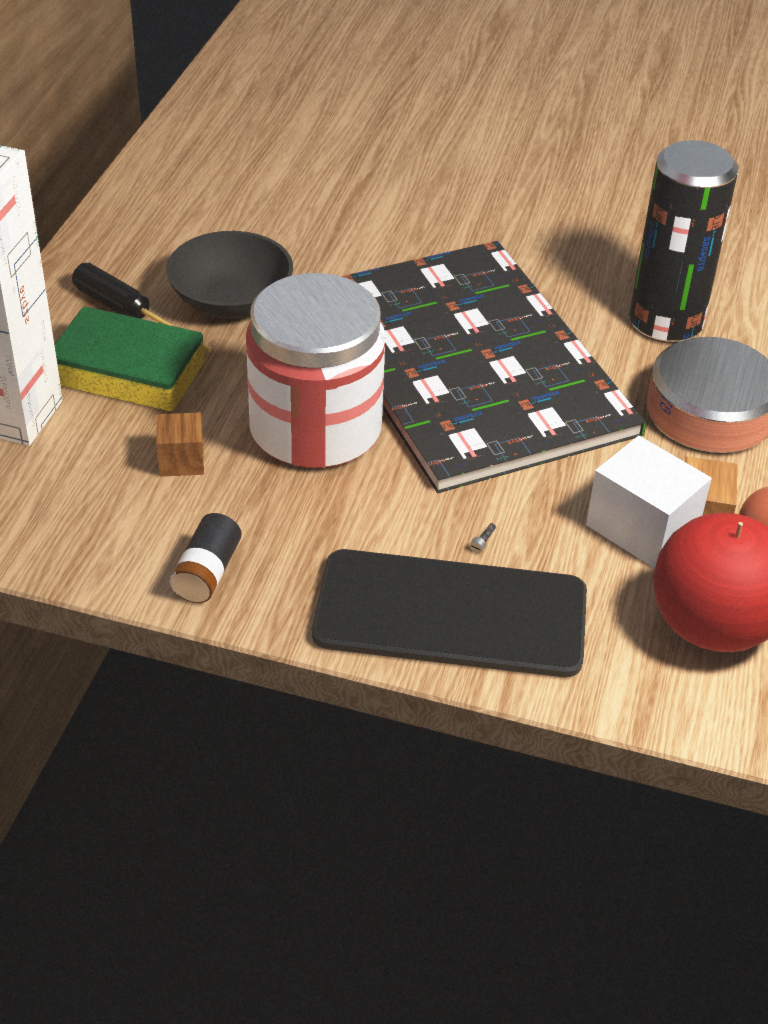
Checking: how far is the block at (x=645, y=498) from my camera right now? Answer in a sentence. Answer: I'd estimate 89.5 cm.
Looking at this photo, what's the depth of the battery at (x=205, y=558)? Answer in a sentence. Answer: That's 88.0 cm.
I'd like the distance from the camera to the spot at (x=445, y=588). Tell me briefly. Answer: Roughly 89.2 cm from the viewpoint.
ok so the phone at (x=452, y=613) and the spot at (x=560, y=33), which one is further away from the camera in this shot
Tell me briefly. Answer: The spot at (x=560, y=33), I'd say.
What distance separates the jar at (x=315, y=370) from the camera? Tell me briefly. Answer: About 91.5 cm.
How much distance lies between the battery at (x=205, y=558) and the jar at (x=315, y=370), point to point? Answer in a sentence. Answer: My estimate is 13.2 cm.
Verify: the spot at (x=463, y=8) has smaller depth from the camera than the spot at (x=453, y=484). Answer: no
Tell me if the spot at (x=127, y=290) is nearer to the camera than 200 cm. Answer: yes
